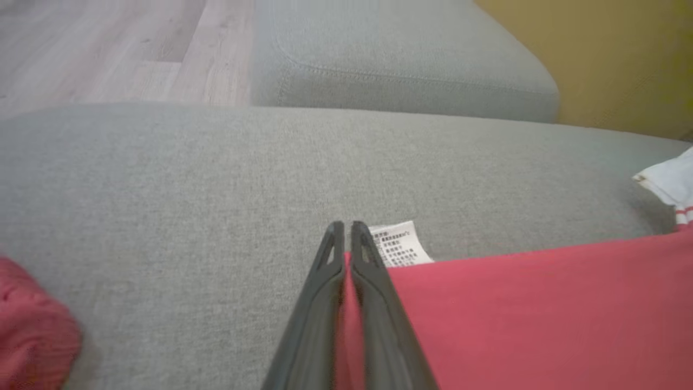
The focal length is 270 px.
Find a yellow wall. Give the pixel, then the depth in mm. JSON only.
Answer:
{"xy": [623, 54], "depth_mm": 427}

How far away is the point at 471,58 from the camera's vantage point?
425 mm

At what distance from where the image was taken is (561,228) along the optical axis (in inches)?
7.23

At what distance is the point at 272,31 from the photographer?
0.40m

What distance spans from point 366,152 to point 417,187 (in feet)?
0.16

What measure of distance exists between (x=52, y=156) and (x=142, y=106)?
0.07m

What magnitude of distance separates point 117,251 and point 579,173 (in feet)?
1.15

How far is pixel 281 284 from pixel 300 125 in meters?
0.14

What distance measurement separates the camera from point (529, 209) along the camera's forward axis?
0.19m

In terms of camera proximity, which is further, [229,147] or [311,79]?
[311,79]

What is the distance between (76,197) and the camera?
144mm

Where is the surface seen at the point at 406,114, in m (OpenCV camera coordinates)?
(0.058, -0.089, 0.256)

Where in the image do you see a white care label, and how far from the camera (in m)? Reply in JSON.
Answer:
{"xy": [401, 244], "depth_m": 0.153}

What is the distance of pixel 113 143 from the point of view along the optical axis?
176 millimetres

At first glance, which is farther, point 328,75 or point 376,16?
point 376,16

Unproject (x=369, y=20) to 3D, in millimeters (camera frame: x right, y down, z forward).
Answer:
(36, -293, 412)

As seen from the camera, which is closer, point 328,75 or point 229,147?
point 229,147

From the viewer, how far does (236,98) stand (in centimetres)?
80.2

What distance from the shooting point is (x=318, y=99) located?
371mm
